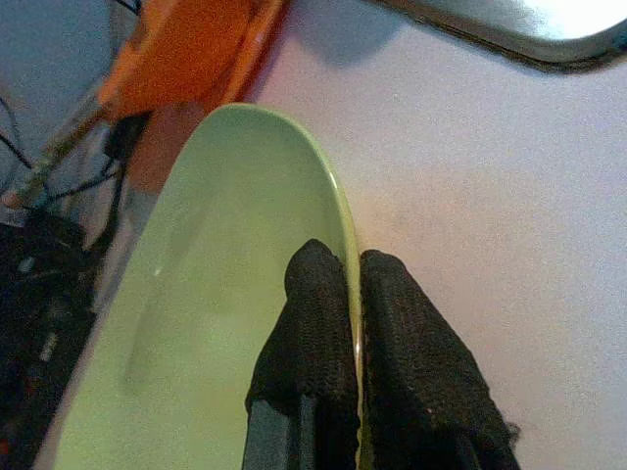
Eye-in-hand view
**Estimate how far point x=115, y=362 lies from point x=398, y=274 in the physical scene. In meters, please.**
0.210 meters

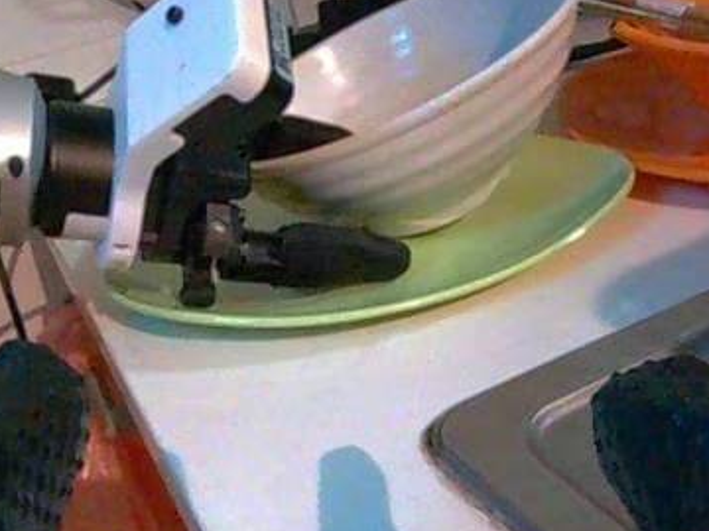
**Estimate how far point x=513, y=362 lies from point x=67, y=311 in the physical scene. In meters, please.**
0.362 meters

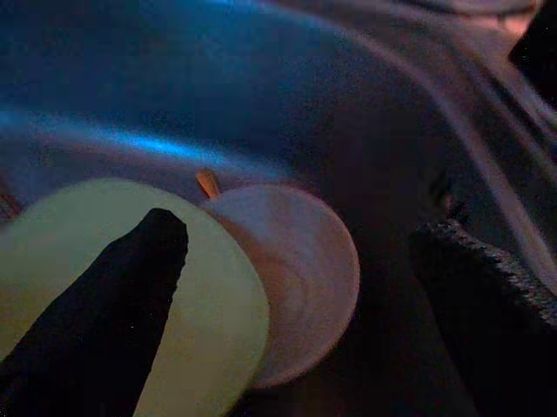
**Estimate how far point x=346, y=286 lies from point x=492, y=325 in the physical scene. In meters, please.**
0.171 meters

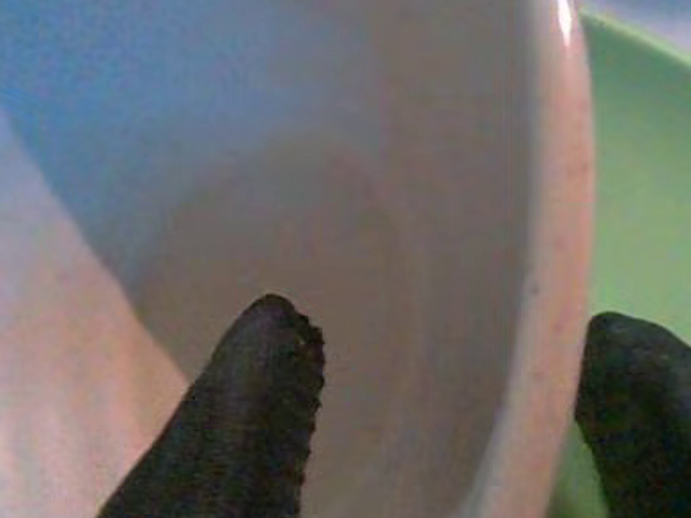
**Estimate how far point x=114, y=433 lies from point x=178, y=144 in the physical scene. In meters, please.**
0.062 meters

